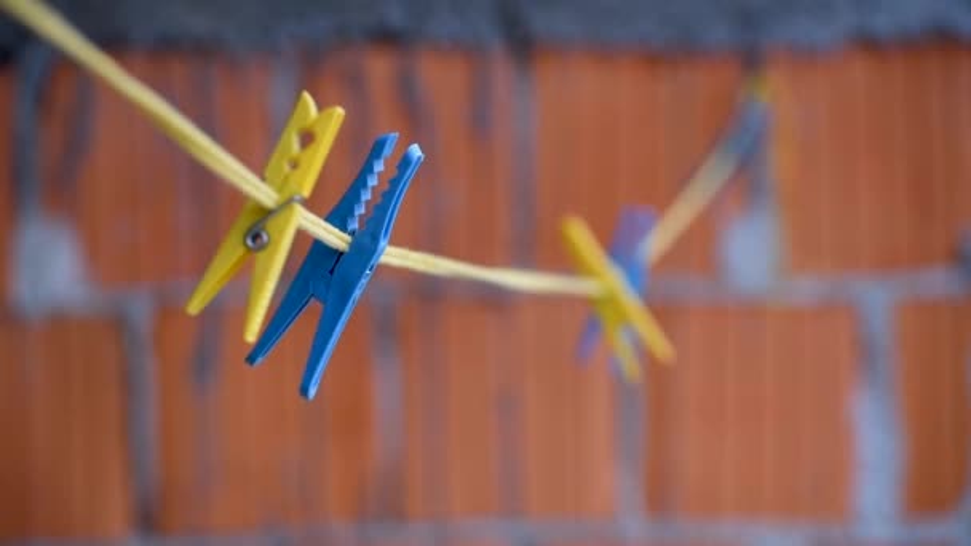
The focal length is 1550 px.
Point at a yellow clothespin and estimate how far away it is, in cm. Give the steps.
Location: (278, 219)
Endpoints: (198, 312), (329, 107)
Apparent size = sqrt((329 - 198)^2 + (312 - 107)^2) = 243 px
Real size ≈ 6.6 cm
Distance = focal length * real size / apparent size = 1550 * 6.6 / 243 = 42.1 cm
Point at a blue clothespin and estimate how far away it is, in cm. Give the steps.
Location: (342, 267)
Endpoints: (301, 391), (396, 136)
Apparent size = sqrt((396 - 301)^2 + (391 - 136)^2) = 272 px
Real size ≈ 7.4 cm
Distance = focal length * real size / apparent size = 1550 * 7.4 / 272 = 42.2 cm
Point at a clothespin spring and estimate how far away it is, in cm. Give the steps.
Location: (259, 227)
Endpoints: (246, 248), (296, 195)
Apparent size = sqrt((296 - 246)^2 + (248 - 195)^2) = 73 px
Real size ≈ 2.0 cm
Distance = focal length * real size / apparent size = 1550 * 2.0 / 73 = 42.5 cm
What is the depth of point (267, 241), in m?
0.420
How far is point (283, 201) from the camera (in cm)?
42.1
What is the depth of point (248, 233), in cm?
42.1
